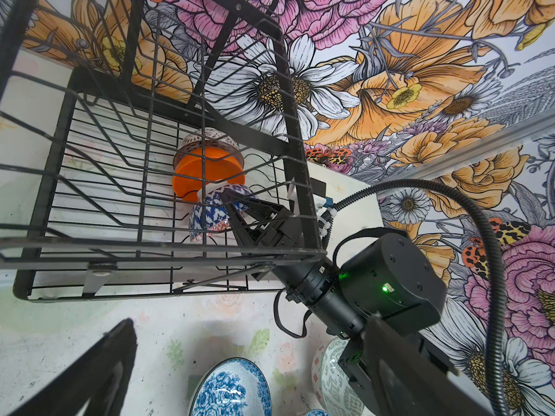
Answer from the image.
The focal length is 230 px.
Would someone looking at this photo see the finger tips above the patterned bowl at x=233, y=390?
Yes.

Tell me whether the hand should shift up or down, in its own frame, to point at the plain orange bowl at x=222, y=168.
Move the gripper down.

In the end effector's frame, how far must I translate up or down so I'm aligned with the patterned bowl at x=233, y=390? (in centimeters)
Move the gripper 29.6 centimeters down.

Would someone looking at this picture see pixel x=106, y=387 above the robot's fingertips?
No.

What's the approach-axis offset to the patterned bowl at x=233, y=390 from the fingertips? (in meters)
0.127 meters along the approach axis.

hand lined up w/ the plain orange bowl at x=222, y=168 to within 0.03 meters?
no

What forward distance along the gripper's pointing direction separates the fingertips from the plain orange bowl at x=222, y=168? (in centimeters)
Looks like 27.0 centimeters.

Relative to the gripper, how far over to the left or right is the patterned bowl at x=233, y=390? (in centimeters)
From here, 2.4 centimeters left.

